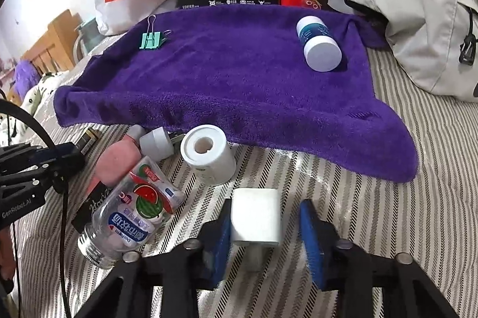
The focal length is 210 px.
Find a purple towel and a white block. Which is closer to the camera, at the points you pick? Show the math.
Purple towel: at (230, 66), depth ≈ 20.1 cm
White block: at (255, 215), depth ≈ 9.5 cm
Compare the depths: 9.5 < 20.1
Closer: white block
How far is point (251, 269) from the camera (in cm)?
10.5
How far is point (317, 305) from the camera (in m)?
0.091
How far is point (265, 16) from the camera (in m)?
0.241
